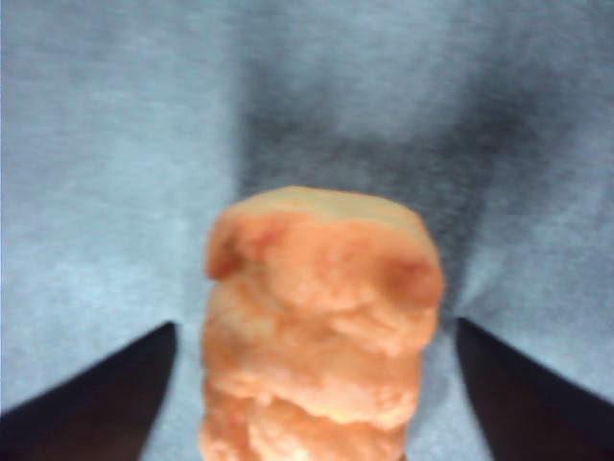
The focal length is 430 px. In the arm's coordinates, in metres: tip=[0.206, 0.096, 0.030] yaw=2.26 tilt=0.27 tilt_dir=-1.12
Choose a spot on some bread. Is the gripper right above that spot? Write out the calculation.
Bread: at (327, 293)
Where the gripper would land: (318, 333)
Error right in the picture ~ 0.009 m
Error up in the picture ~ 0.026 m
Picture right, in the arm's axes = (cos(yaw), sin(yaw)) = (cos(2.26), sin(2.26)) = (-0.636, 0.772)
Picture up, in the arm's axes = (-sin(yaw), cos(yaw)) = (-0.772, -0.636)
Move = error right * picture right + error up * picture up = 0.009 * (-0.636, 0.772) + 0.026 * (-0.772, -0.636) = (-0.026, -0.010) m
New position = tip + move = (0.206, 0.096) + (-0.026, -0.010) = (0.180, 0.086) m
Length of the move = sqrt((-0.026)**2 + (-0.010)**2) = 0.028 m
Lined up (within 0.02 m)? 0.028 >= 0.02, so no
